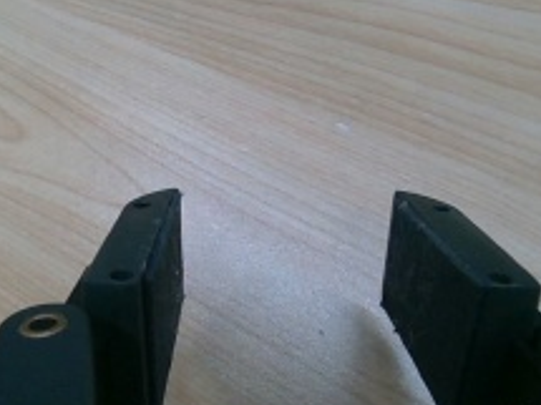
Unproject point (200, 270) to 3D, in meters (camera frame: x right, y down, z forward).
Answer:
(-0.016, 0.015, 0.123)

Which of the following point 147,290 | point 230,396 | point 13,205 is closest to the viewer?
point 147,290

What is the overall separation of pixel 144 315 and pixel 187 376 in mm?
42

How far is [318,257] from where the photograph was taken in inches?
4.93

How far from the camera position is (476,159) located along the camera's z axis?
141mm

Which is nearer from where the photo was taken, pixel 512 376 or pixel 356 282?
pixel 512 376

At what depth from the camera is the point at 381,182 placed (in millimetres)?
137

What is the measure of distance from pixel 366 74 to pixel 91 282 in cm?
11.3

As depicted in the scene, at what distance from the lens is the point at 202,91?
15.5 centimetres

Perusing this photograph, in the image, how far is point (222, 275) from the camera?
4.82 inches

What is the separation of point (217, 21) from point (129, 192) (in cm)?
6.8

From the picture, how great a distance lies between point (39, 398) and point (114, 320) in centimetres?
1.7

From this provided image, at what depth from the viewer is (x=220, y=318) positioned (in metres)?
0.12

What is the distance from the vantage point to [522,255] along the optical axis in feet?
0.41

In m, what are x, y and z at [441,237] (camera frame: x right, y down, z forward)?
(0.025, 0.005, 0.082)

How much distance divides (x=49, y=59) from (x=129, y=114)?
37 mm

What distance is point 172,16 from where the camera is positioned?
174 mm

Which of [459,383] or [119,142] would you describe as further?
[119,142]

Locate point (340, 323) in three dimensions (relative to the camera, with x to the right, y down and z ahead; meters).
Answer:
(0.015, 0.026, 0.116)

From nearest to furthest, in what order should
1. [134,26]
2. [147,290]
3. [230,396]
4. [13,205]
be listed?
1. [147,290]
2. [230,396]
3. [13,205]
4. [134,26]

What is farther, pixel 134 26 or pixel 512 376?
pixel 134 26

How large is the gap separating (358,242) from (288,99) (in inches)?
1.91

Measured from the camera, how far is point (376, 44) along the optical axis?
16.6 cm
